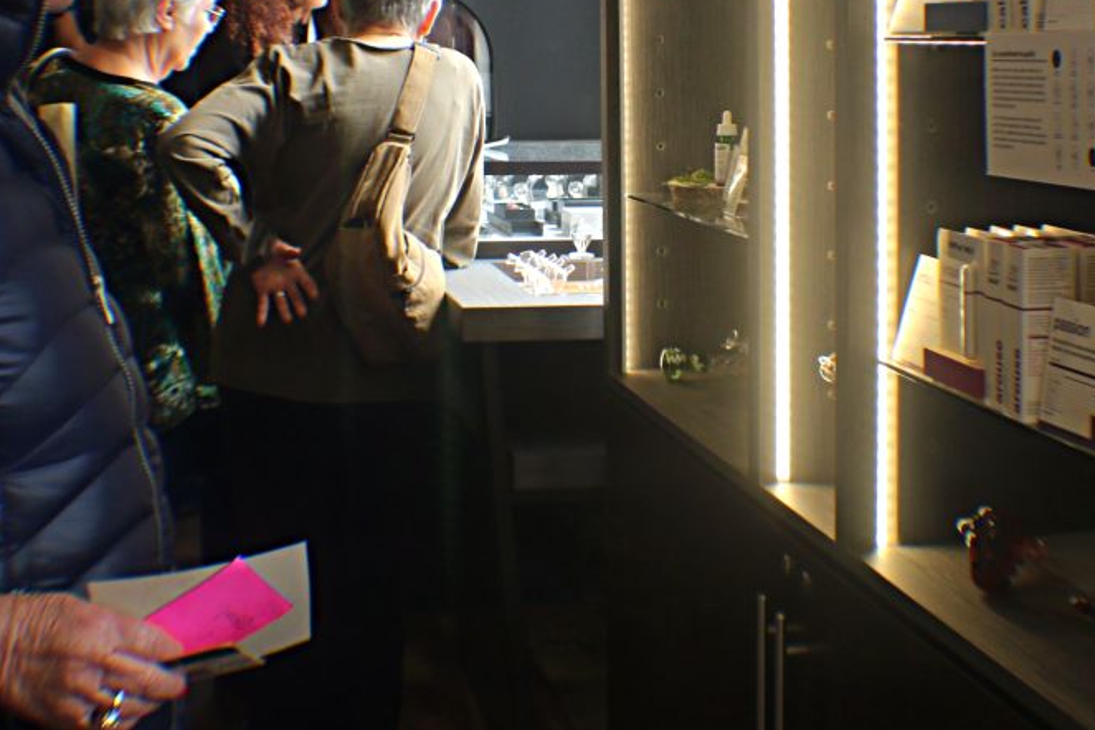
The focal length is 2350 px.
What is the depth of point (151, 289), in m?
3.767
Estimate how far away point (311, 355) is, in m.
3.680
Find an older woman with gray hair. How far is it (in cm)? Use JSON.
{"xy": [123, 136], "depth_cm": 372.0}
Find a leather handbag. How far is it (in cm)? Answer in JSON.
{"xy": [383, 243], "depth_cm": 366.6}
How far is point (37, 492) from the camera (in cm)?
216.9
